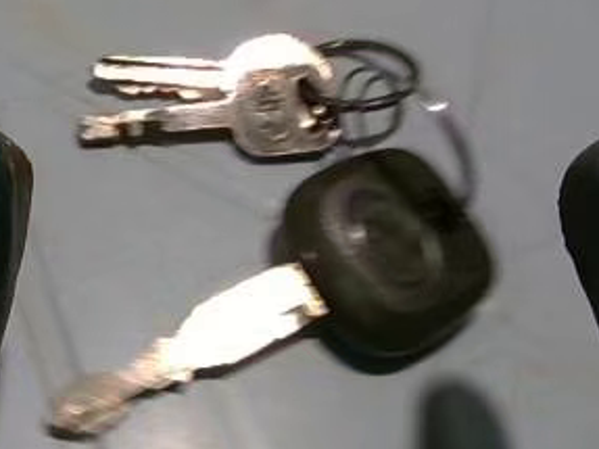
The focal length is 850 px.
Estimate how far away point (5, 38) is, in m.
0.167
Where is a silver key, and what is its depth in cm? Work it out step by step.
Position in the image: (272, 305)
Endpoints: (51, 418), (312, 285)
Apparent size = sqrt((312 - 51)^2 + (418 - 285)^2) = 293 px
Real size ≈ 4.5 cm
Depth = focal length * real size / apparent size = 850 * 4.5 / 293 = 13.1 cm
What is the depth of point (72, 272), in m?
0.137
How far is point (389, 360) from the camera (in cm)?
13.6
